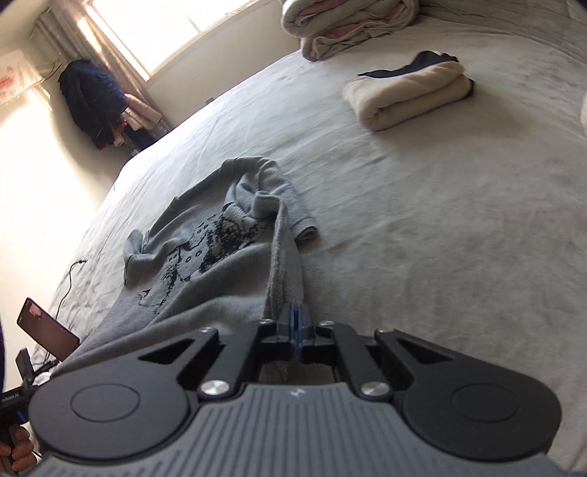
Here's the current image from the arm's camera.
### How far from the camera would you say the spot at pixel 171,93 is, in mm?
2141 millimeters

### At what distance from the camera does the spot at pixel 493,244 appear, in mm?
184 millimeters

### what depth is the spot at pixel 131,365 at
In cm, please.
5.9 centimeters

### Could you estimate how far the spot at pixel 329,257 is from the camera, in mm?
270 millimeters

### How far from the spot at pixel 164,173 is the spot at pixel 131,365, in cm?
96.4 centimeters

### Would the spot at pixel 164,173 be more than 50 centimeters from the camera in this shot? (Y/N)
Y

